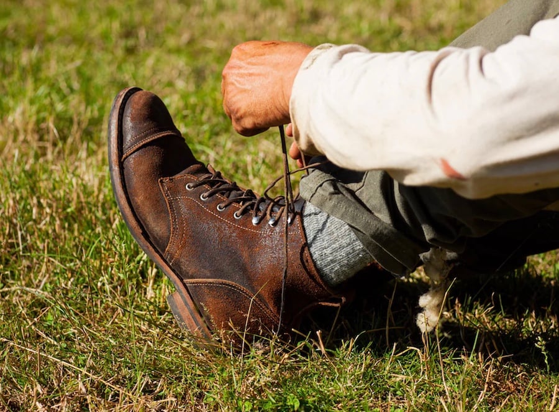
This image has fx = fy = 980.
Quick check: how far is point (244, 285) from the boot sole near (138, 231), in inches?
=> About 5.4 in
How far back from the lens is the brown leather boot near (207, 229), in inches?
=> About 42.7 in
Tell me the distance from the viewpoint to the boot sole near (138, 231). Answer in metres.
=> About 1.104 m
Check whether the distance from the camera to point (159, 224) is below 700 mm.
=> Nope
